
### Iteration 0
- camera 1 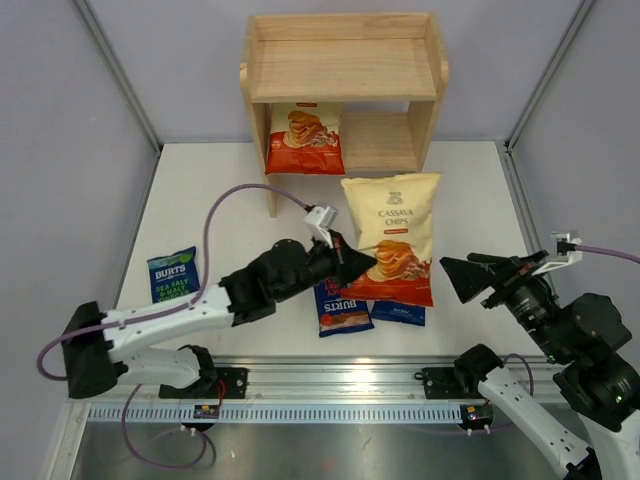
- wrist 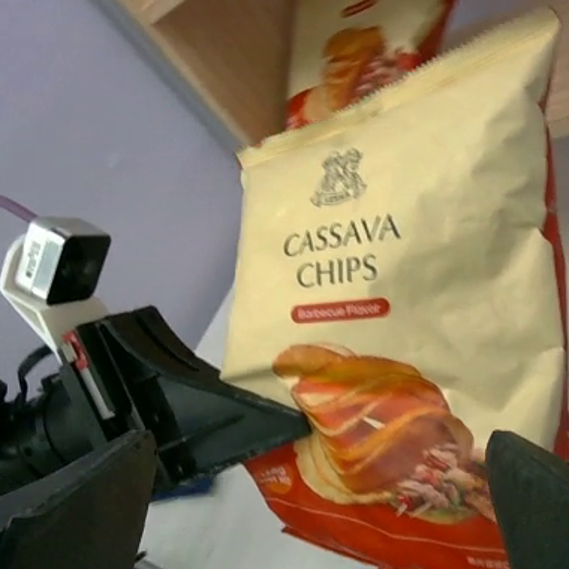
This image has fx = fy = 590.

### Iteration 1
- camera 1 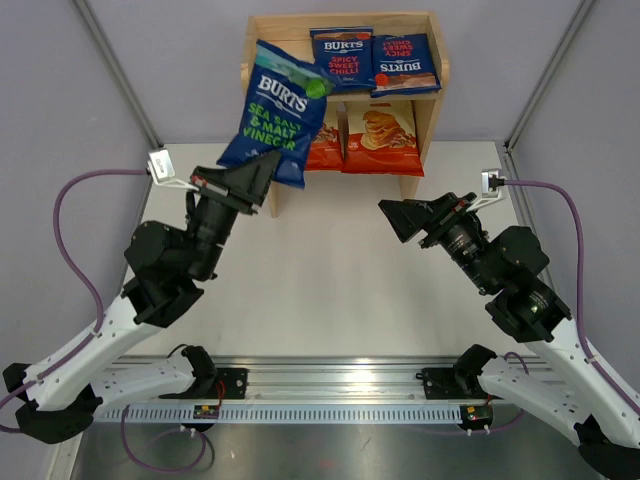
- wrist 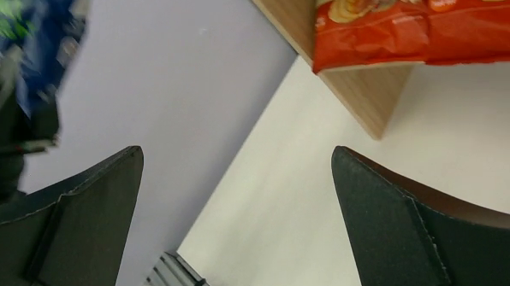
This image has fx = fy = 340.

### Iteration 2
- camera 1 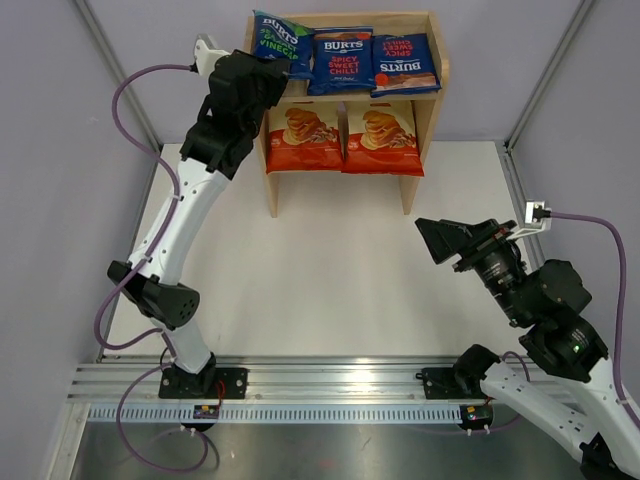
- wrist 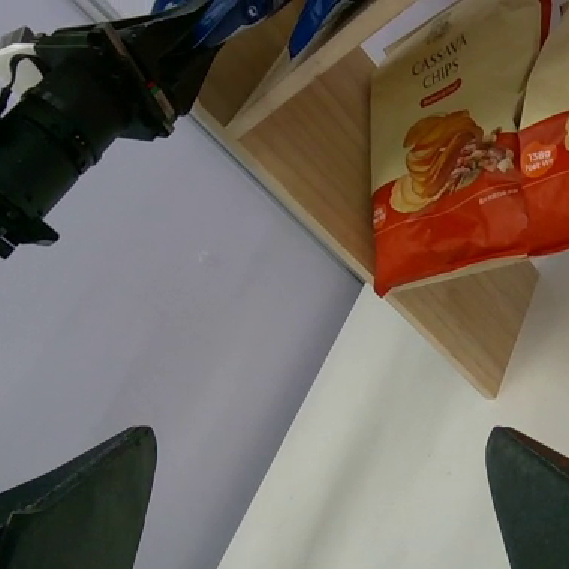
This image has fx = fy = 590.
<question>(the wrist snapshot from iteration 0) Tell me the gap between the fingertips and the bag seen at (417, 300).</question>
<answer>132 millimetres</answer>
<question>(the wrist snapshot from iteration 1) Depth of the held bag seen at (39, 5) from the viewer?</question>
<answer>224 millimetres</answer>
